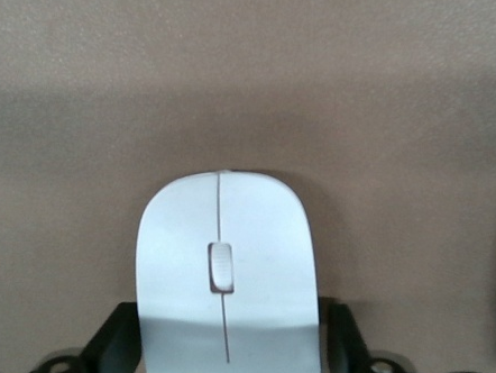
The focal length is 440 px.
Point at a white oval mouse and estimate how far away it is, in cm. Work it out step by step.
Pixel: (226, 270)
Opposite edges: (138, 311), (317, 302)
Size in the image = sqrt((317 - 138)**2 + (311 - 302)**2) = 179 px
Real size ~ 5.5 cm
Depth = focal length * real size / size in the image = 440 * 5.5 / 179 = 13.5 cm
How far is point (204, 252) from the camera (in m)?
0.13
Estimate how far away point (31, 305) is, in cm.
16.2
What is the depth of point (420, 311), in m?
0.15
